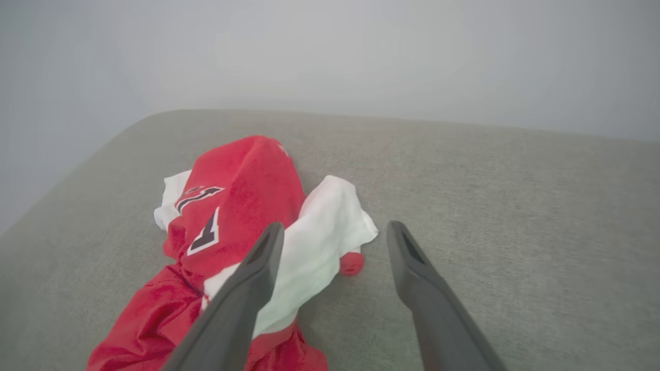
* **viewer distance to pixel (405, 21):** 15.5 inches.
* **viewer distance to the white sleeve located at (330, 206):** 6.5 inches.
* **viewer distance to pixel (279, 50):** 20.0 inches.
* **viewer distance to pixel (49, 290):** 10.5 inches.
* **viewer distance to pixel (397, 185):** 10.1 inches.
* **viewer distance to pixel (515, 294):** 6.8 inches.
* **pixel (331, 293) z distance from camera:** 7.7 inches.
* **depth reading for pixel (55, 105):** 27.2 inches.
